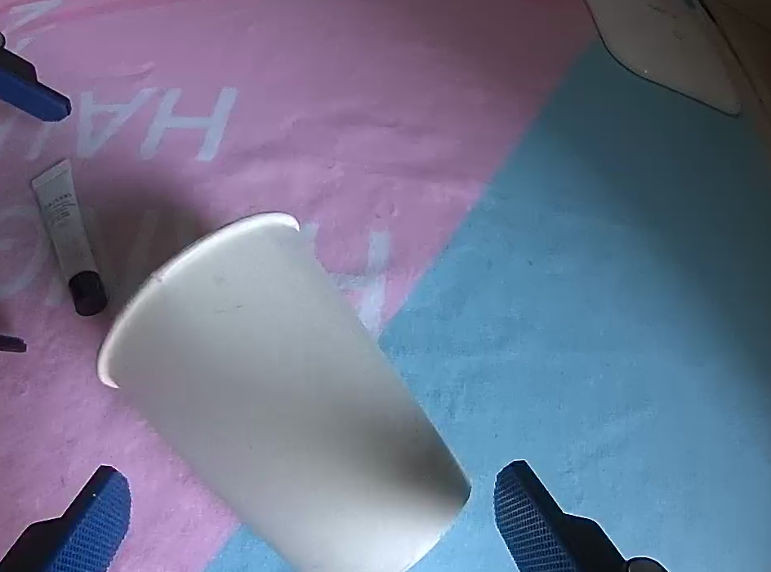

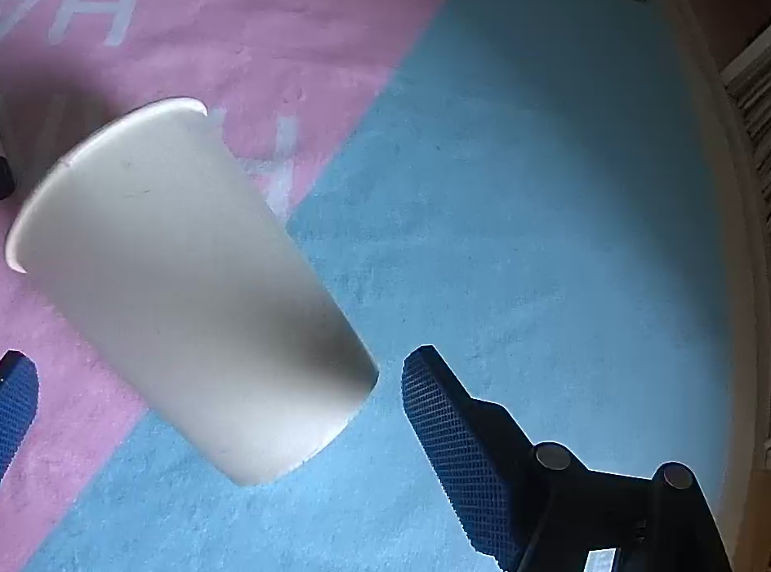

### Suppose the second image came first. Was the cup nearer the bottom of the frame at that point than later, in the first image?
No.

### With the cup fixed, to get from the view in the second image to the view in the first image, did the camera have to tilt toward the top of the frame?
Yes.

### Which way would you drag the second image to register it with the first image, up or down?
Down.

